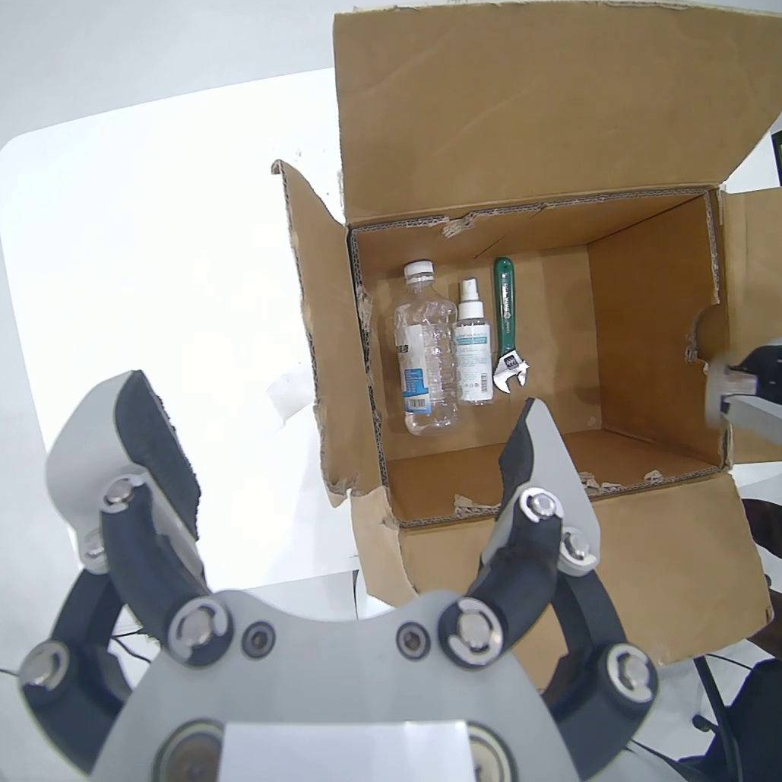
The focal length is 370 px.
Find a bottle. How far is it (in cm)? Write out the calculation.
Pixel: (425, 321)
Endpoints: (397, 348), (452, 347)
Size in pixels = sqrt((452 - 397)**2 + (348 - 347)**2) = 55 px
True size ~ 5.9 cm
Distance from the camera = focal length * true size / size in pixels = 370 * 5.9 / 55 = 39.7 cm
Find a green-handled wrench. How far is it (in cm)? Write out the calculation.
Pixel: (509, 362)
Endpoints: (511, 261), (511, 377)
Size in pixels = 377 - 261 = 116 px
True size ~ 13.5 cm
Distance from the camera = focal length * true size / size in pixels = 370 * 13.5 / 116 = 43.1 cm
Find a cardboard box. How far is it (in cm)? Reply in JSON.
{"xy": [574, 139], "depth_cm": 22.0}
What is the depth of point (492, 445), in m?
0.439
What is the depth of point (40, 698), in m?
0.062
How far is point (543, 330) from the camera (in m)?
0.431
